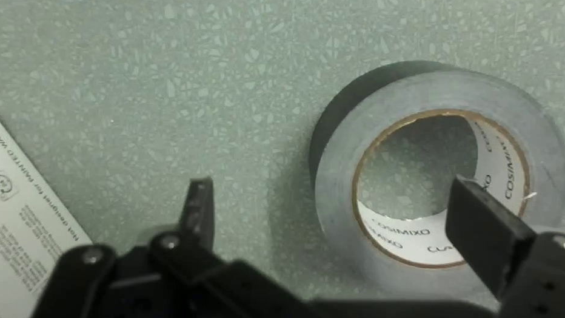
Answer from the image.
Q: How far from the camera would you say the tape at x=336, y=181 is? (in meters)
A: About 0.22 m.
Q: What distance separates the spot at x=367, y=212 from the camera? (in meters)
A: 0.27 m, roughly.
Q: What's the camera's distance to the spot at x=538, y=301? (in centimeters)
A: The camera is 9 cm from the spot at x=538, y=301.
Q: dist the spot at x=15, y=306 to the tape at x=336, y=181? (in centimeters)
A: Best guess: 17 cm.
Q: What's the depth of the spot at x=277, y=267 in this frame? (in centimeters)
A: I'd say 29 cm.
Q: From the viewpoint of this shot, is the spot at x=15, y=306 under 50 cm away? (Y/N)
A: Y
